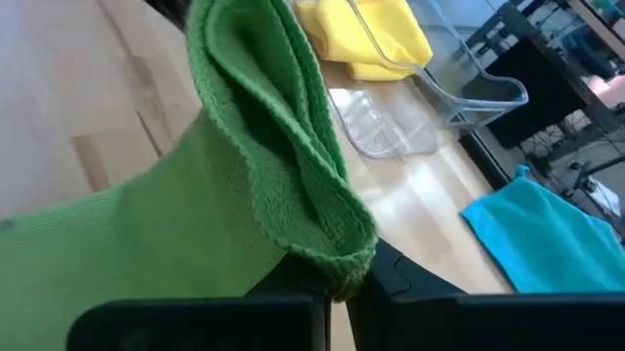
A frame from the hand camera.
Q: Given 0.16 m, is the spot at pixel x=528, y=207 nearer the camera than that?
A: No
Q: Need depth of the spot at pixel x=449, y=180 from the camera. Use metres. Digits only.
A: 0.376
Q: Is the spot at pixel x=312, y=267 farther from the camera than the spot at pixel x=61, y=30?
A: No
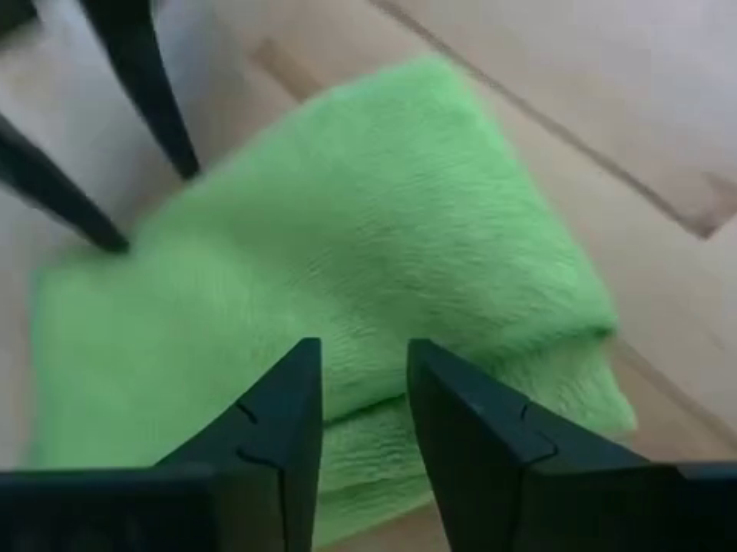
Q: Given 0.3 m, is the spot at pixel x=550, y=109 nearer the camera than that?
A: Yes
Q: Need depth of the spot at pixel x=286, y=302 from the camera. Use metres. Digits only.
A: 0.139
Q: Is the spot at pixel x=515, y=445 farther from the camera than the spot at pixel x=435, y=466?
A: No
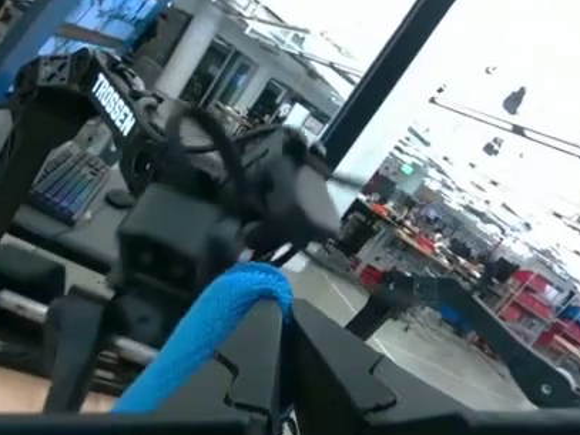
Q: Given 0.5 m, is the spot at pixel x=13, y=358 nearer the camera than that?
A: No
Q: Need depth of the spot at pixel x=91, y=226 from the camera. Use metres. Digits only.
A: 1.018
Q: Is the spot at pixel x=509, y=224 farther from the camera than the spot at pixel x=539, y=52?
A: Yes
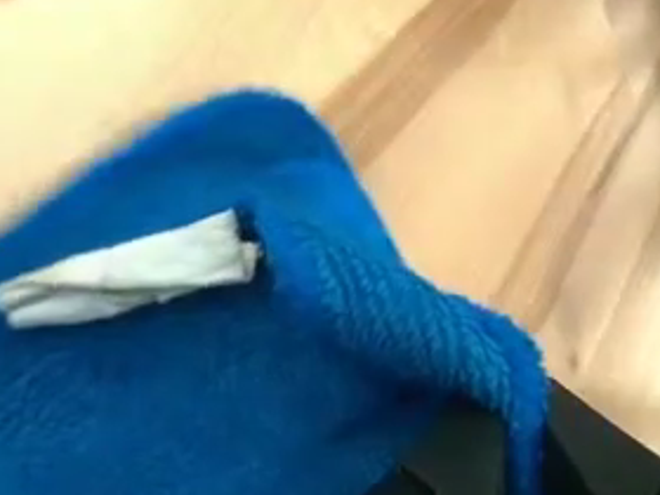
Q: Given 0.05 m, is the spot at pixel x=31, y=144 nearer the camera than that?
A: No
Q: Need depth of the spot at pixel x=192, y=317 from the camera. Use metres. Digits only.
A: 0.128
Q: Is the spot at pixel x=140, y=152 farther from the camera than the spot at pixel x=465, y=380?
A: Yes
